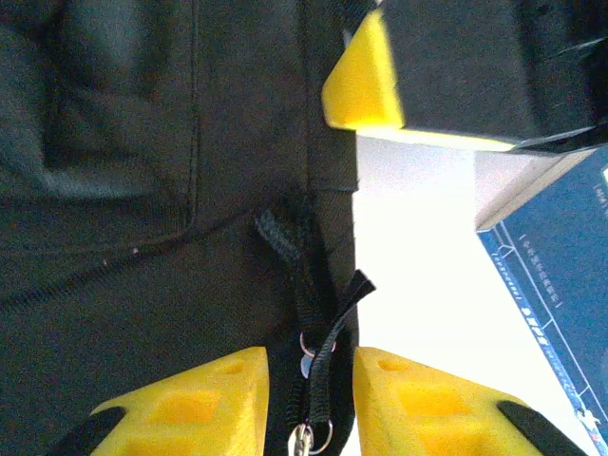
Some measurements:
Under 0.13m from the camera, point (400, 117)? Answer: Yes.
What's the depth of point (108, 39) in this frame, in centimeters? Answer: Approximately 12.4cm.
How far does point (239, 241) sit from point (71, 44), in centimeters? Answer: Approximately 8.7cm.
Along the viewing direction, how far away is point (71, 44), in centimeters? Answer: Approximately 12.3cm.
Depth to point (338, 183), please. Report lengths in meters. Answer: Approximately 0.138m.
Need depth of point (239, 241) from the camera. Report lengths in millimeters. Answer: Approximately 144mm.
